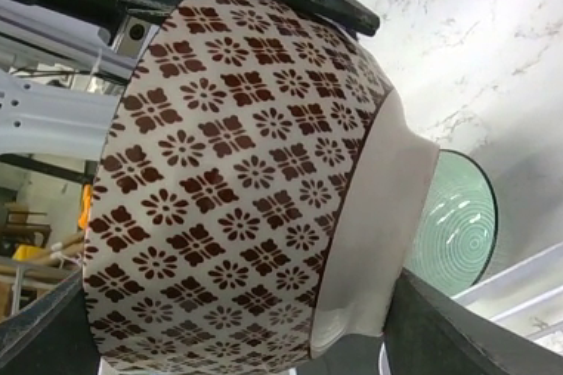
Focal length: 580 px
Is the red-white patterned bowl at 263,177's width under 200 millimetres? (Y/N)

Y.

